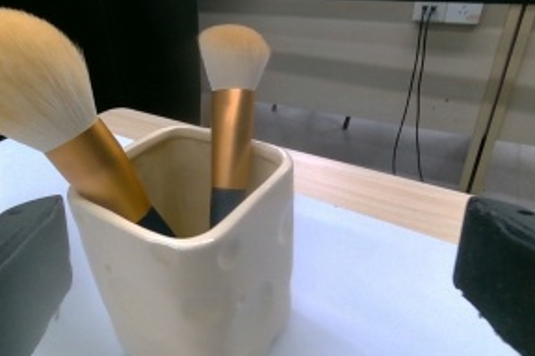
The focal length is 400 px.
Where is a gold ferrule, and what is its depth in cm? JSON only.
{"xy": [91, 162], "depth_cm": 15.9}
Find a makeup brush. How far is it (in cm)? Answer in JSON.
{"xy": [17, 67], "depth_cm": 13.7}
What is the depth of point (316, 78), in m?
1.445
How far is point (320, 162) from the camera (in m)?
0.428
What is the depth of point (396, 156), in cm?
154.2
